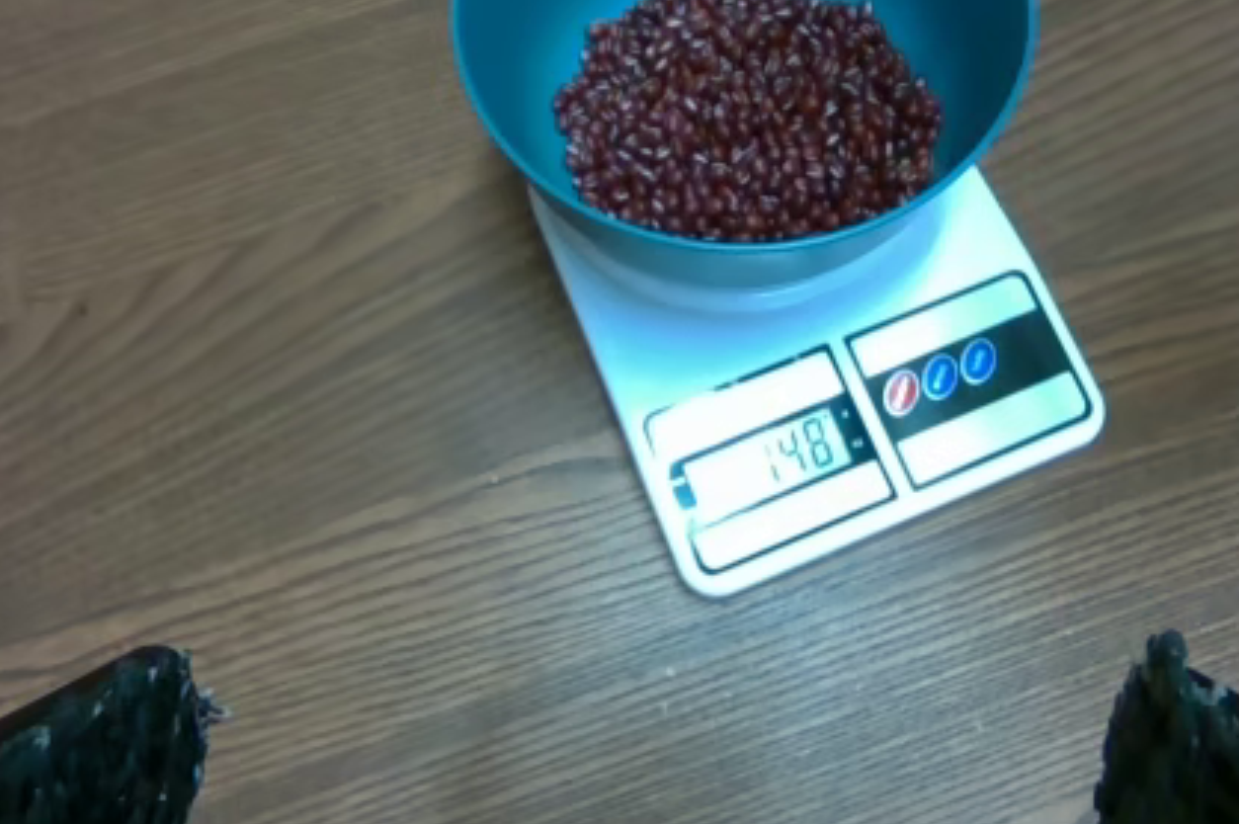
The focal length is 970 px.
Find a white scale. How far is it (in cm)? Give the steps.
Pixel: (834, 401)
Endpoints: (611, 403), (1018, 239)
Span in the image = √((1018 - 611)² + (403 - 239)²) = 439 px
Actual span ≈ 15.2 cm
Distance from the camera = focal length · actual span / span in the image = 970 · 15.2 / 439 = 33.6 cm
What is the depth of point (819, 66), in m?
0.323
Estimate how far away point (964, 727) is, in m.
0.300
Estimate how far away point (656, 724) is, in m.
0.304
